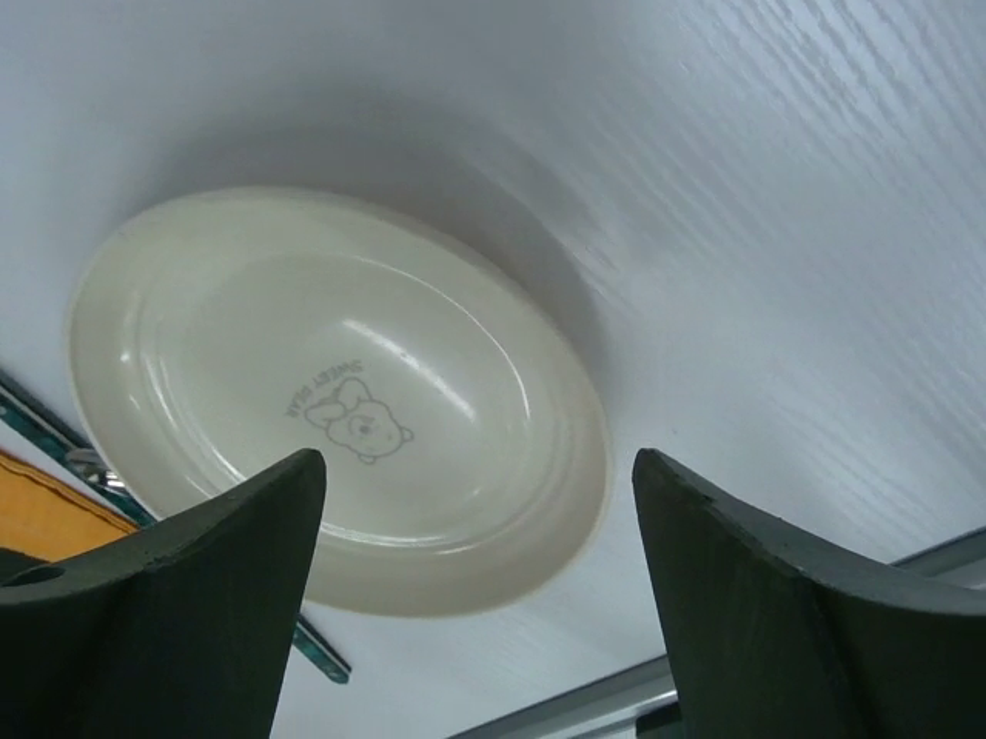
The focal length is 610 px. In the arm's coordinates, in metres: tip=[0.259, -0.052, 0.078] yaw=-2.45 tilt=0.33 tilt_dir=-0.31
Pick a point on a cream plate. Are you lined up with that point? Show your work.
Cream plate: at (254, 324)
Where the gripper would land: (514, 329)
Error right in the picture ≈ -0.095 m
Error up in the picture ≈ -0.008 m
Picture right, in the arm's axes = (cos(yaw), sin(yaw)) = (cos(-2.45), sin(-2.45)) = (-0.770, -0.638)
Picture up, in the arm's axes = (-sin(yaw), cos(yaw)) = (0.638, -0.770)
Move = error right × picture right + error up × picture up = -0.095 × (-0.770, -0.638) + (-0.008) × (0.638, -0.770) = (0.068, 0.067) m
New position = tip + move = (0.259, -0.052) + (0.068, 0.067) = (0.327, 0.015) m
Length of the move = √(0.068² + 0.067²) = 0.095 m
Lined up (within 0.02 m)? 0.095 ≥ 0.02, so no
